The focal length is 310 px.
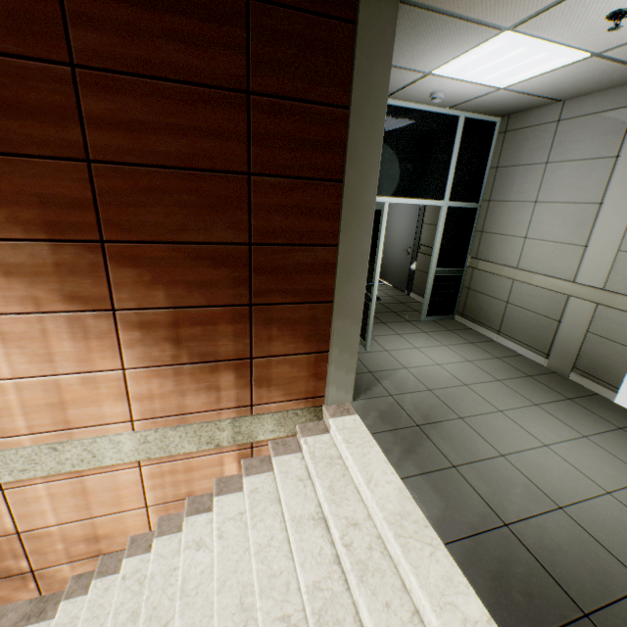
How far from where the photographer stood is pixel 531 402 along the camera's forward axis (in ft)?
11.4

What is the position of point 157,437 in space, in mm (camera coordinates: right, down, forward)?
(-1373, 1089, 2754)

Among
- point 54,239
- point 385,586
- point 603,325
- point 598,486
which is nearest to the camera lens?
point 385,586

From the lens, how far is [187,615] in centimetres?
223

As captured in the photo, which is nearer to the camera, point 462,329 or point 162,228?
point 162,228

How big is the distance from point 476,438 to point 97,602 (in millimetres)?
3612

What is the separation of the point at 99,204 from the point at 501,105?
4.92 m

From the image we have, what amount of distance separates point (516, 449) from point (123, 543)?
3.81 metres

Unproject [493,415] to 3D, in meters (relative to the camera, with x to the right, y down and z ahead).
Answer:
(1.83, 1.04, 3.19)

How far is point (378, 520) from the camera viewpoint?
2170mm

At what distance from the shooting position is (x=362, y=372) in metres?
3.85

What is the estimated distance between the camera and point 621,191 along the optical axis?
3.40 m

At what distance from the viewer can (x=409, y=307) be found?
6445 millimetres

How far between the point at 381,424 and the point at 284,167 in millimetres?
2391

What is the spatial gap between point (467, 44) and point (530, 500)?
12.2 feet

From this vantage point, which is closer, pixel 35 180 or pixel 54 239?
pixel 35 180

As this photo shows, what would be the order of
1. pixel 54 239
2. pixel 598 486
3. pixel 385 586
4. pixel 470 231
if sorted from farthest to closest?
1. pixel 470 231
2. pixel 598 486
3. pixel 54 239
4. pixel 385 586

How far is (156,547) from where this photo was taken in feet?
9.23

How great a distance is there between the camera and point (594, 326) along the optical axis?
147 inches

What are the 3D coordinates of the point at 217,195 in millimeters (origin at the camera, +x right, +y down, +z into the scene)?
(-690, -853, 2266)

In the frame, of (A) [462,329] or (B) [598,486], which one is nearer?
(B) [598,486]

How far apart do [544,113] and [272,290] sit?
14.7 feet

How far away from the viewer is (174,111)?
6.64ft
